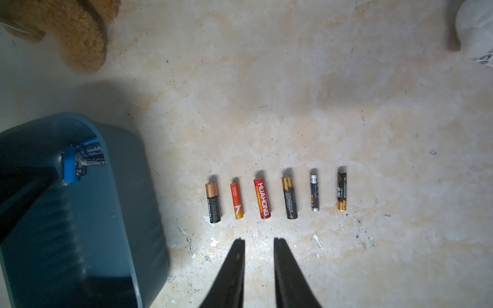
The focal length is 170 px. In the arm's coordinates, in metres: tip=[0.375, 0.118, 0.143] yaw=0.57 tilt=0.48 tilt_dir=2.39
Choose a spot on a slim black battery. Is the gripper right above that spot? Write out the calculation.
Slim black battery: at (288, 187)
Where the gripper would land: (268, 193)
Gap right in the picture ~ 0.025 m
Gap up in the picture ~ 0.010 m
Picture right, in the arm's axes = (cos(yaw), sin(yaw)) = (cos(0.57), sin(0.57)) = (0.842, 0.540)
Picture up, in the arm's axes = (-sin(yaw), cos(yaw)) = (-0.540, 0.842)
Move = gap right * picture right + gap up * picture up = 0.025 * (0.842, 0.540) + 0.010 * (-0.540, 0.842) = (0.016, 0.022) m
Target = tip + move = (0.375, 0.118) + (0.016, 0.022) = (0.391, 0.140) m
Length of the move = sqrt(0.016**2 + 0.022**2) = 0.027 m
Lined up (within 0.02 m)? 0.027 >= 0.02, so no
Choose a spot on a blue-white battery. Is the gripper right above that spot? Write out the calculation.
Blue-white battery: at (91, 150)
Where the gripper would land: (268, 193)
Gap right in the picture ~ -0.245 m
Gap up in the picture ~ 0.051 m
Picture right, in the arm's axes = (cos(yaw), sin(yaw)) = (cos(0.57), sin(0.57)) = (0.842, 0.540)
Picture up, in the arm's axes = (-sin(yaw), cos(yaw)) = (-0.540, 0.842)
Move = gap right * picture right + gap up * picture up = -0.245 * (0.842, 0.540) + 0.051 * (-0.540, 0.842) = (-0.234, -0.089) m
Target = tip + move = (0.375, 0.118) + (-0.234, -0.089) = (0.141, 0.029) m
Length of the move = sqrt((-0.234)**2 + (-0.089)**2) = 0.250 m
Lined up (within 0.02 m)? 0.250 >= 0.02, so no
